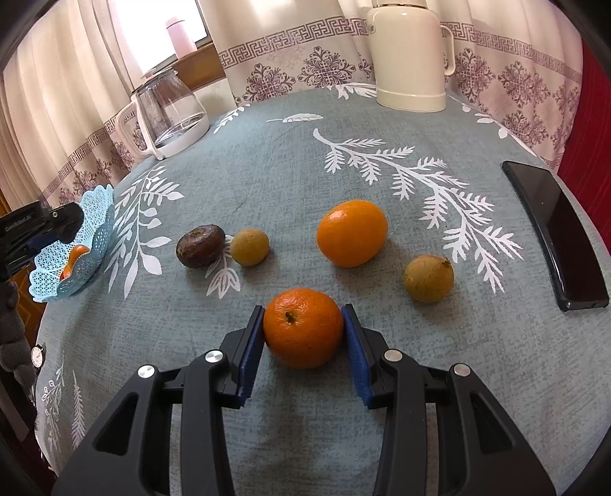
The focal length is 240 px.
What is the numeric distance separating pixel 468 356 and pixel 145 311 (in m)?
0.229

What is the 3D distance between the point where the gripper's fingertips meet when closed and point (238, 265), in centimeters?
6.8

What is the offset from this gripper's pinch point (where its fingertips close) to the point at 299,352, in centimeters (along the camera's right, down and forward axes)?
(-0.3, 0.7, -3.4)

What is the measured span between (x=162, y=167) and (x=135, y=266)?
263 millimetres

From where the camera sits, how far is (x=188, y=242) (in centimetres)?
16.5

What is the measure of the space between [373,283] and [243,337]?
8.1cm

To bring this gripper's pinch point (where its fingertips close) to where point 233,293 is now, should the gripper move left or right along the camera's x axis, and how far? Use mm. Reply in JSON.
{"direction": "left", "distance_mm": 49}

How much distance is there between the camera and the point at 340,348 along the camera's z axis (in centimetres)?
11.4

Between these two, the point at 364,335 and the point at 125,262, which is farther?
the point at 125,262

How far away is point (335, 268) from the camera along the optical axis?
0.147 meters

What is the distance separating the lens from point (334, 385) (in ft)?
0.331

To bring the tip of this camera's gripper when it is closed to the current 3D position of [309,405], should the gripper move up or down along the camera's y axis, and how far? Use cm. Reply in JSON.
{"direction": "down", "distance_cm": 3.8}

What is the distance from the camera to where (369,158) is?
214 millimetres

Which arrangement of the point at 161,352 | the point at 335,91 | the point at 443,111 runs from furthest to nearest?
the point at 335,91, the point at 443,111, the point at 161,352

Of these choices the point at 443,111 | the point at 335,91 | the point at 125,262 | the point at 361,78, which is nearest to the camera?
the point at 125,262

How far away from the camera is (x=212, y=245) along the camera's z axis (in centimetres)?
16.8

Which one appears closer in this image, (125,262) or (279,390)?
(279,390)

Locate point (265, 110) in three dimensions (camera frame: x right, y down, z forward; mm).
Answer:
(-76, -288, 413)

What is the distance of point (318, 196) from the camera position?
196 mm

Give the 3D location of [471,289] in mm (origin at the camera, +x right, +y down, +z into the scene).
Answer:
(98, 22, 111)

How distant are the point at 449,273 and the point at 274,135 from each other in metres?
0.292

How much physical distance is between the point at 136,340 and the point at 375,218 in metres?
0.195

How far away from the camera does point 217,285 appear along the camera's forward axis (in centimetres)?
16.1

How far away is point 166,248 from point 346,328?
0.192 meters

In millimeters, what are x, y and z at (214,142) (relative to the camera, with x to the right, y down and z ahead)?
(-158, -196, 367)

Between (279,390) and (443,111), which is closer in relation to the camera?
(279,390)

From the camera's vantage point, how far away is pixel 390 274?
0.134 m
